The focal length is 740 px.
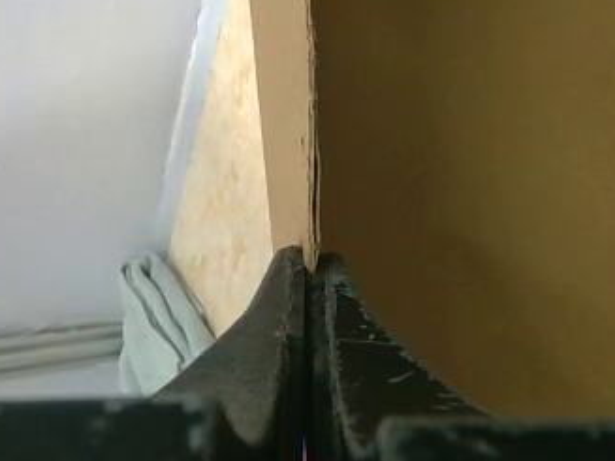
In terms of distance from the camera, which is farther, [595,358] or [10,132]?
[10,132]

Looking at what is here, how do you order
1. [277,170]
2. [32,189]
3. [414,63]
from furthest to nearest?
[32,189] > [414,63] > [277,170]

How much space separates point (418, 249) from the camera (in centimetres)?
19.9

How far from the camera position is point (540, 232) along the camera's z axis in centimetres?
20.8

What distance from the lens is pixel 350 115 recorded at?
0.641 feet

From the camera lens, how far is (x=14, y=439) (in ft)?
0.111

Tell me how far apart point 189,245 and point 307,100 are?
23.69 inches

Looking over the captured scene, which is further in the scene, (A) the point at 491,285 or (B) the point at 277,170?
(A) the point at 491,285

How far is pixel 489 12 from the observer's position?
20.6 centimetres

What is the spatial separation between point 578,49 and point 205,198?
0.498m

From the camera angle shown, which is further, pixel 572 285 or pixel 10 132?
pixel 10 132

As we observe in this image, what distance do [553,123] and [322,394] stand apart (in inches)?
6.05

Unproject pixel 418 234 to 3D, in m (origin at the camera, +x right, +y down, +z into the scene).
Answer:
(0.030, 0.001, 0.199)

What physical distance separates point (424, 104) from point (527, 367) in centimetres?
7.8

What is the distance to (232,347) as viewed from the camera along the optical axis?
0.097 meters

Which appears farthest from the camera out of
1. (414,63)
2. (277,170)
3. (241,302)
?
(241,302)

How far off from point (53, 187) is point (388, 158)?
1.893ft

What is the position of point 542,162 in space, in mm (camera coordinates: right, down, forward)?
(67, -20, 209)

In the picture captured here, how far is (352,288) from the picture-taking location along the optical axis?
0.124 metres

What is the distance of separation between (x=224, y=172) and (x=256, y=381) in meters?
0.562

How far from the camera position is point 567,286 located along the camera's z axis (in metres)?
0.210

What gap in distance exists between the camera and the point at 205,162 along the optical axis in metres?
0.673

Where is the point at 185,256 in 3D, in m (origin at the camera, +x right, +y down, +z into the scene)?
(-0.122, 0.025, 0.737)
